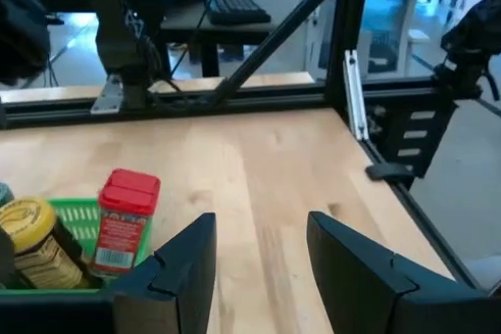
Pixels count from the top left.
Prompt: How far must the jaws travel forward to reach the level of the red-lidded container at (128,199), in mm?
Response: 147 millimeters.

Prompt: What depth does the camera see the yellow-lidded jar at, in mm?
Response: 248 millimeters.

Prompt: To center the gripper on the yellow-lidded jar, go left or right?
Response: Left.

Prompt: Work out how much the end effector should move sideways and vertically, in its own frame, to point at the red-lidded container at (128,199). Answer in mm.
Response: 93 millimeters left, 63 millimeters down.

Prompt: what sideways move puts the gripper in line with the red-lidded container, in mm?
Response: 93 millimeters left.

